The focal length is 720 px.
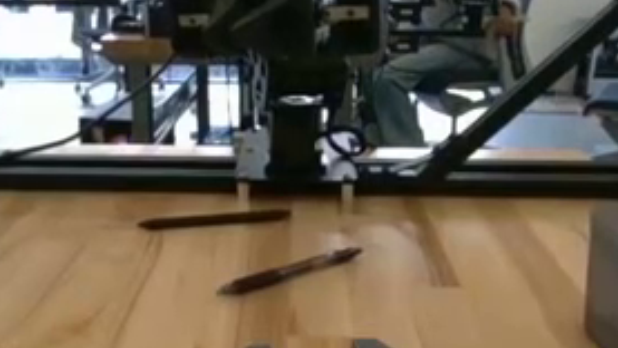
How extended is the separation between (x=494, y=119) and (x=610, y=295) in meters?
0.328

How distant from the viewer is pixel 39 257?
0.584 m

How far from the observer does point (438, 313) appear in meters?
0.516

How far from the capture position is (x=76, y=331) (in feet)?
1.549

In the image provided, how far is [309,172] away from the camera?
753 millimetres

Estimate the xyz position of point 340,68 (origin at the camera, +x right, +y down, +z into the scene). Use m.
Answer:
(0.028, -0.099, 0.709)

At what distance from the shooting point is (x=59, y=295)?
20.57 inches

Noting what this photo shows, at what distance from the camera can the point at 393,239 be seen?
0.642 metres

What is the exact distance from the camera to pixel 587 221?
69.7 cm

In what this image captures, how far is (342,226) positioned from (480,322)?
0.195 m

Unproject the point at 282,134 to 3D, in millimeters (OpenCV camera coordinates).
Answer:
(-29, -38, 740)

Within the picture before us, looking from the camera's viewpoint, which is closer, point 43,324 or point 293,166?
point 43,324

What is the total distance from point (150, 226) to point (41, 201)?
0.141m

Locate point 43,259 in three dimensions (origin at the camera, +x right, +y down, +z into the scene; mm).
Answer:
(-223, 71, 584)

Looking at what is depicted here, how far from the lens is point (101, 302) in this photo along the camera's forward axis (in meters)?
0.513

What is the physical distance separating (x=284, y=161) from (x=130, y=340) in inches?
12.69

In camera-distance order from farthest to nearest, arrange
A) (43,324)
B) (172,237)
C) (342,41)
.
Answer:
(172,237)
(342,41)
(43,324)

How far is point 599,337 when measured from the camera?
1.585ft

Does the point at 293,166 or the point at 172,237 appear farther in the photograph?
the point at 293,166

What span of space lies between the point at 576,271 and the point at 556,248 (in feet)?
0.153

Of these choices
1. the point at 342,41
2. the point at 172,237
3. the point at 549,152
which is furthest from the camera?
the point at 549,152

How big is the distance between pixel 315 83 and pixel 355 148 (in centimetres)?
9.6

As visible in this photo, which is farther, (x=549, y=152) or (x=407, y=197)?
(x=549, y=152)
